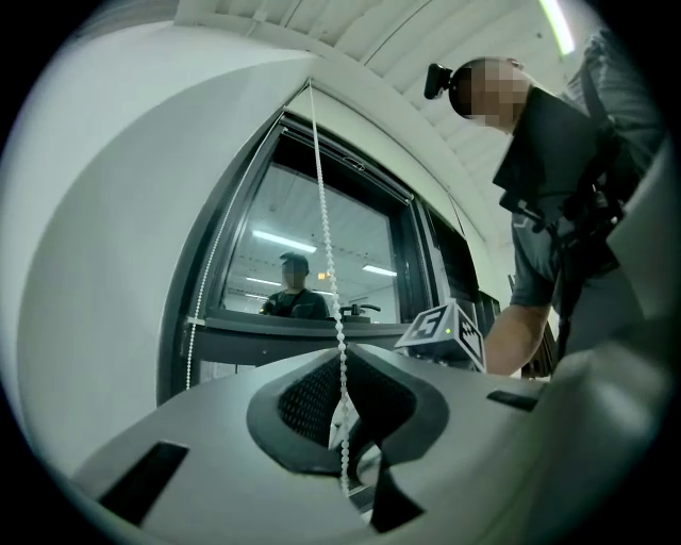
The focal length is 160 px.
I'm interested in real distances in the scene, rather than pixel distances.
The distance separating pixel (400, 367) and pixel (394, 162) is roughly 108.0 centimetres.
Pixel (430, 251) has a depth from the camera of 75.4 centimetres.
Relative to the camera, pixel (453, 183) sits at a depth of 142.3 centimetres.
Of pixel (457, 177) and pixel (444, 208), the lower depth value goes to pixel (444, 208).
